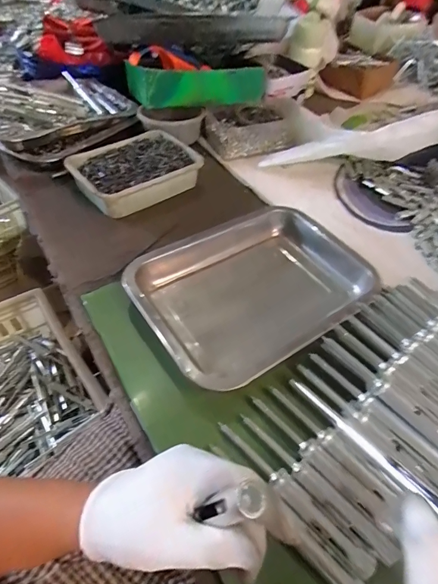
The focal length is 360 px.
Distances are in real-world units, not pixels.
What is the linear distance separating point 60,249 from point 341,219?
40.4cm

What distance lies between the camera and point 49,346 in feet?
2.584

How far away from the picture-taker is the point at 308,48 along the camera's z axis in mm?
714

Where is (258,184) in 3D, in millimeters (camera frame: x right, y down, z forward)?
(63, -171, 581)

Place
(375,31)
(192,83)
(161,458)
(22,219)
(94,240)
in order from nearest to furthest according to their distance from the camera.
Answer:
1. (161,458)
2. (94,240)
3. (192,83)
4. (375,31)
5. (22,219)

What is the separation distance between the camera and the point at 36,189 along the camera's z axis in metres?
0.543

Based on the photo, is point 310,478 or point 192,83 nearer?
point 310,478

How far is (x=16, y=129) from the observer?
0.575 m

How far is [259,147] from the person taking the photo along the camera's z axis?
635 millimetres

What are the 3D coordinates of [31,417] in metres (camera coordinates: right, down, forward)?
(-0.353, 0.235, 0.684)

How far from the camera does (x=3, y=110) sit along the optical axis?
0.585m

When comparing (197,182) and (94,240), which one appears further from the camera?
(197,182)

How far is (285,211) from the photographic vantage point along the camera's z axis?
48.1cm

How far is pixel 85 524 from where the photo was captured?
0.775ft

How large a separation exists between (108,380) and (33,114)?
1.623 ft

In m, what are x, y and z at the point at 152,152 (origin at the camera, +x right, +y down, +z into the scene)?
(-0.101, -0.210, 0.548)

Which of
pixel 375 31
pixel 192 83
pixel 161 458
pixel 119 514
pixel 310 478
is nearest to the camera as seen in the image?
pixel 119 514

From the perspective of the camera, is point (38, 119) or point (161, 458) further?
point (38, 119)

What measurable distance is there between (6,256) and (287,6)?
99.3 cm

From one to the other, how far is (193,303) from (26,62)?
2.167ft

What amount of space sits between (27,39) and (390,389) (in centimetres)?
96.3

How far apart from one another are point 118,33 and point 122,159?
0.834 ft

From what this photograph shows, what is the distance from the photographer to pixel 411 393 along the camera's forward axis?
0.312 meters
